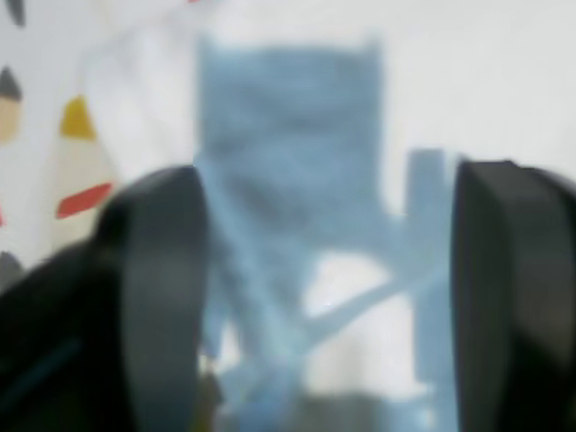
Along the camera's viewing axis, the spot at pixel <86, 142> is 18.9 cm out.
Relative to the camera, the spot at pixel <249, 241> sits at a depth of 17.7 cm.
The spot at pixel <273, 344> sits 17.6 cm from the camera.
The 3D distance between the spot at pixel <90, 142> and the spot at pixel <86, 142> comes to 0.1 cm.
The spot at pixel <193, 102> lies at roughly 18.3 cm from the camera.
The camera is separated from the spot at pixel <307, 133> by 17.6 cm.
